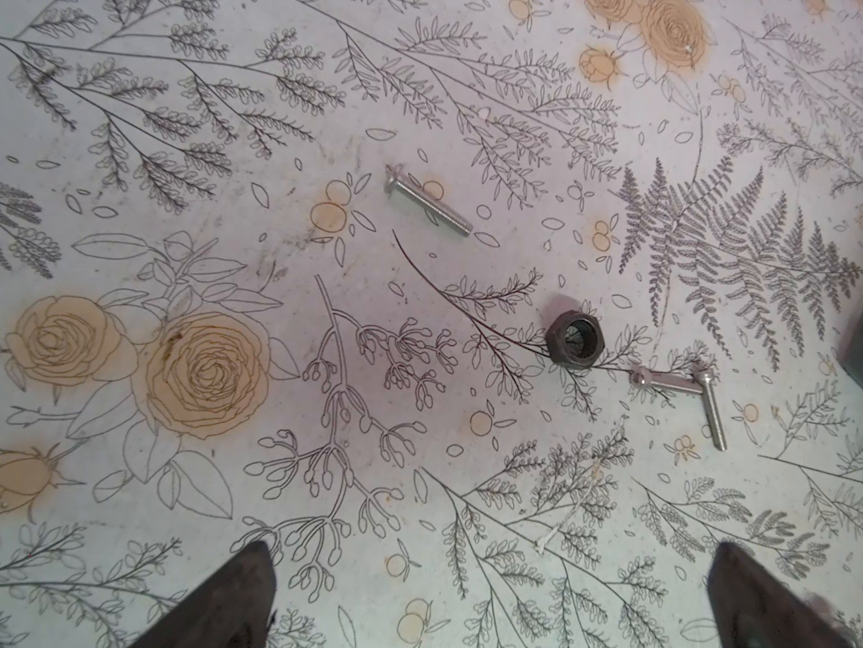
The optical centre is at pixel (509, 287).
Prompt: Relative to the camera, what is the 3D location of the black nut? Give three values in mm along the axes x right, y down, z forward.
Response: (33, 14, 189)

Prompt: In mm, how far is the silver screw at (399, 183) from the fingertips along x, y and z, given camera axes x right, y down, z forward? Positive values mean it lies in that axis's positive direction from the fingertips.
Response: (-39, -96, 82)

